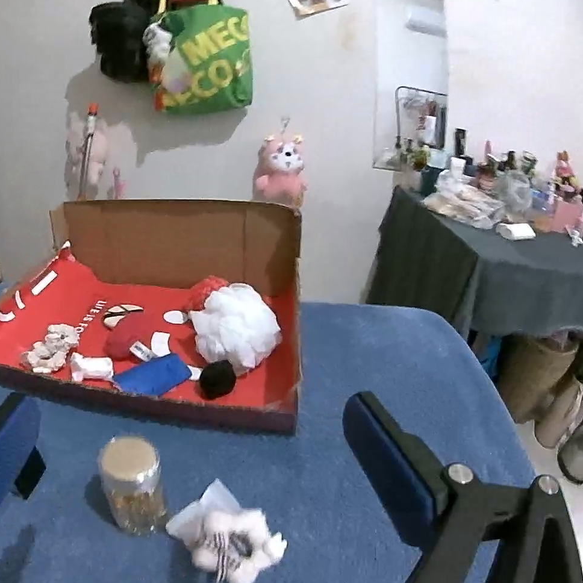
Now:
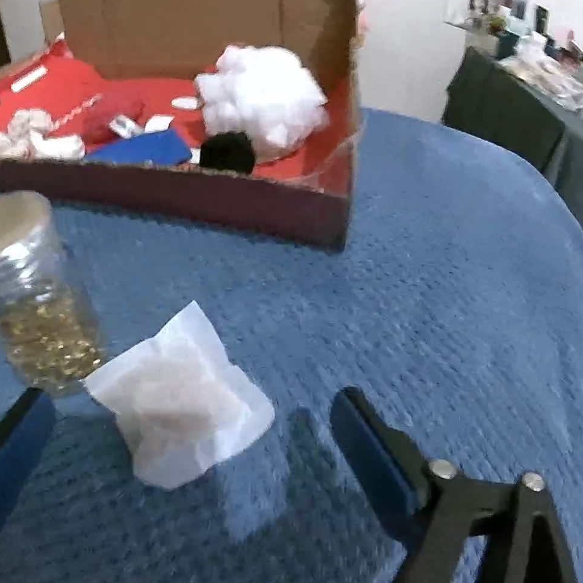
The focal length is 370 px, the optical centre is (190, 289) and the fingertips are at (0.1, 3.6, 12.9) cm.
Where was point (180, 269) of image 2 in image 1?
[200, 459]
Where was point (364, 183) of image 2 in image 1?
[306, 383]
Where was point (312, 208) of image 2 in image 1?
[275, 418]
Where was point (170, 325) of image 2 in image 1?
[206, 492]
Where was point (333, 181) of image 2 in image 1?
[287, 407]
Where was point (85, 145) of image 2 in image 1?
[113, 365]
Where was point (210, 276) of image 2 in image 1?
[218, 462]
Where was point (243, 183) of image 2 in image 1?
[236, 411]
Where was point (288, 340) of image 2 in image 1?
[269, 495]
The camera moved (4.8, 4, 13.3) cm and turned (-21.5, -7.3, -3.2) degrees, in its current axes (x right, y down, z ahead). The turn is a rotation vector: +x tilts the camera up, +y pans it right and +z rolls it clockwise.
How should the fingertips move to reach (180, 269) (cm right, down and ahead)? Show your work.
Same point in image 1: (200, 459)
Lens distortion: large, but it mostly cancels out here
With the camera's turn undone = (200, 459) rotated by (21.5, 7.3, 3.2) degrees = (240, 312)
Disparity in x = 240 − 180 = 60 px
Pixels from centre = 240 − 190 = 50 px
Depth = (focal length × move right − pixels from centre × move ahead) / disparity = (370 × 4.8 − 50 × 13.3) / 60 = (1776 − 665) / 60 = 1111 / 60 = 18.5 cm
Right of the camera = (x − centre x) × depth / focal length = (180 − 190) × 18.5 / 370 = -0.5 cm
Down from the camera = (y − centre y) × depth / focal length = (269 − 289) × 18.5 / 370 = -1.0 cm
From the fingertips = (right, down, depth) − fingertips = (-0.5, -1.0, 18.5) − (0.1, 3.6, 12.9) = (-0.6, -4.6, 5.6) cm
Between the fingers? no
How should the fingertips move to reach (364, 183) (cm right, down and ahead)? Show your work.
Same point in image 1: (306, 383)
Lens distortion: too large to triangulate
Depth by eye ≈ 23.0 cm
Right of the camera ≈ 12.2 cm
Down from the camera ≈ -7.4 cm
From the fingertips = (right, down, depth) − fingertips = (12.2, -7.4, 23.0) − (0.1, 3.6, 12.9) = (12.1, -11.0, 10.1) cm
Between the fingers? no
